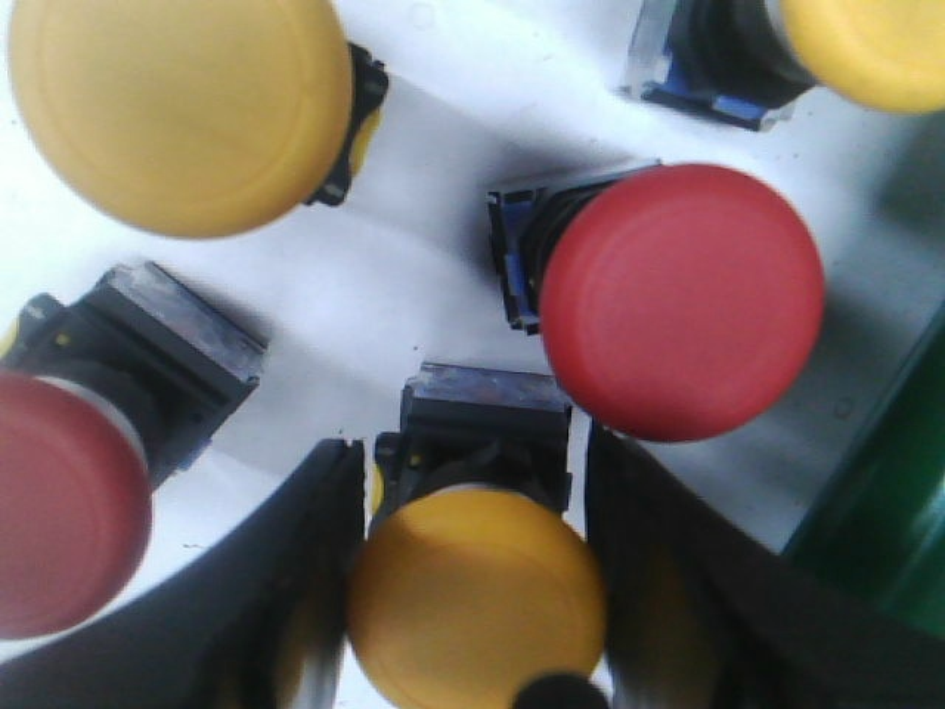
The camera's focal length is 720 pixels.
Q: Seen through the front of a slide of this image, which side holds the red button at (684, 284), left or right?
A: Right
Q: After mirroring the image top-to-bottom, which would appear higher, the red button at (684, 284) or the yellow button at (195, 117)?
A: The red button
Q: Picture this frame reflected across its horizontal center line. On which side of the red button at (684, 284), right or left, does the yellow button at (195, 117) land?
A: Left
